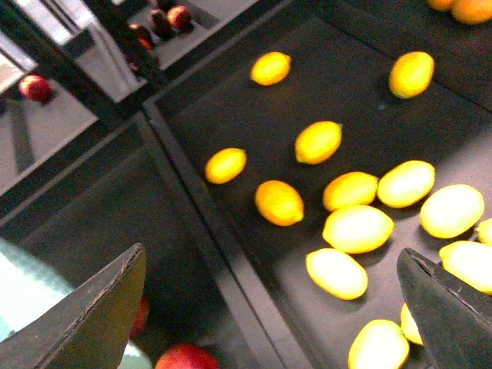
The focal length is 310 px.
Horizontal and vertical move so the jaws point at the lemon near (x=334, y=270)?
10.5 cm right; 22.2 cm down.
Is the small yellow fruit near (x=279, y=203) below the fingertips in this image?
No.
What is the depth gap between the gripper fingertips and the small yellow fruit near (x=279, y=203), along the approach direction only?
32.5 cm.
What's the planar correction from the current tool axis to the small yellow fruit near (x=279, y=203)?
4.2 cm right; 18.9 cm down.
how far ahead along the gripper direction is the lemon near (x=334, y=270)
21.4 cm.
